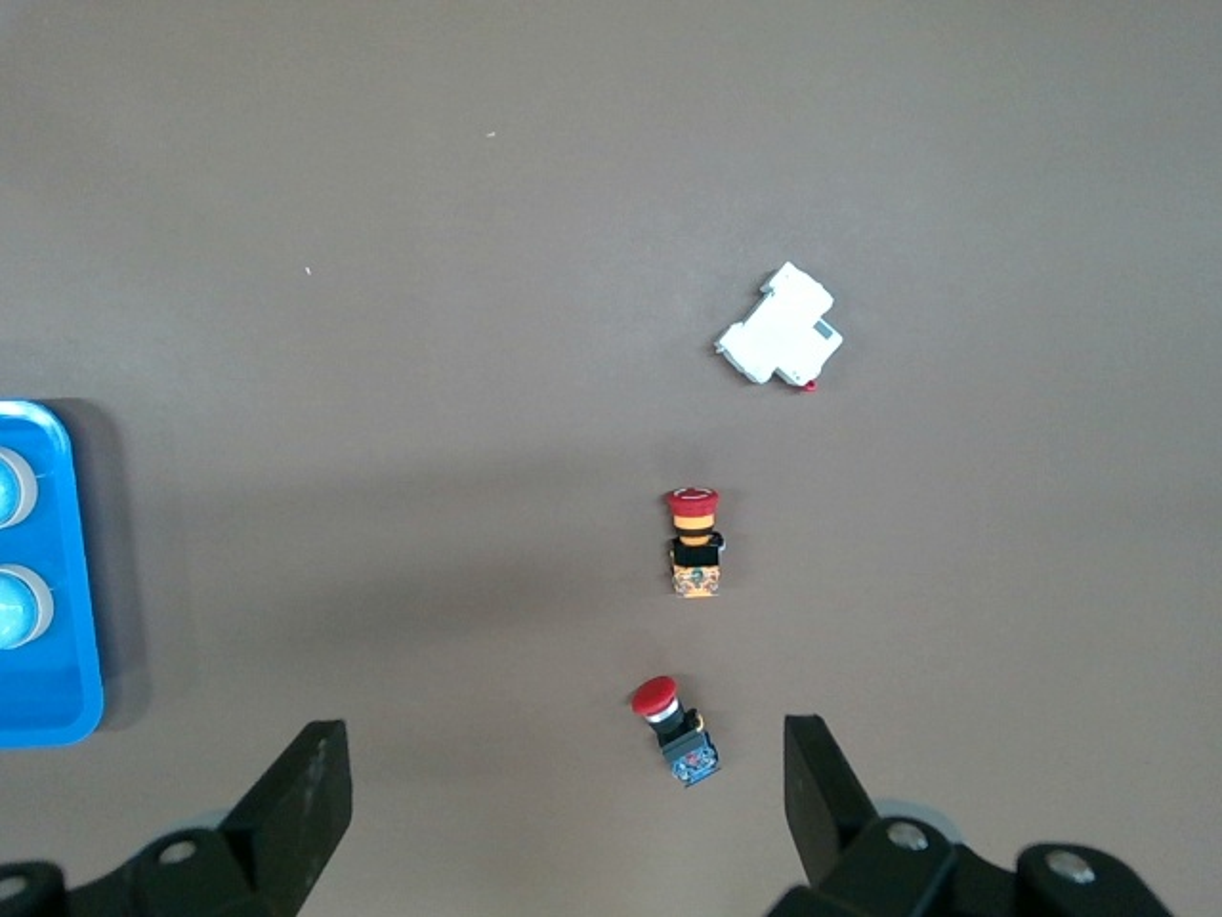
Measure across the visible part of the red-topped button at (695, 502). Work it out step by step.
Real size ≈ 3.6 cm
Opposite edges: (667, 502), (716, 502)
Size in pixels = 716 - 667 = 49 px
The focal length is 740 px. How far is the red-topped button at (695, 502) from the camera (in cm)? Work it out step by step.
Depth = focal length × real size / size in pixels = 740 × 3.6 / 49 = 54.4 cm
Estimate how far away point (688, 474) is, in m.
0.560
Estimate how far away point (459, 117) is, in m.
0.529
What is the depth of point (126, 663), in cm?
58.2
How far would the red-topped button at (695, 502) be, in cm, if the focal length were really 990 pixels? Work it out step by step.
Depth = focal length × real size / size in pixels = 990 × 3.6 / 49 = 72.7 cm
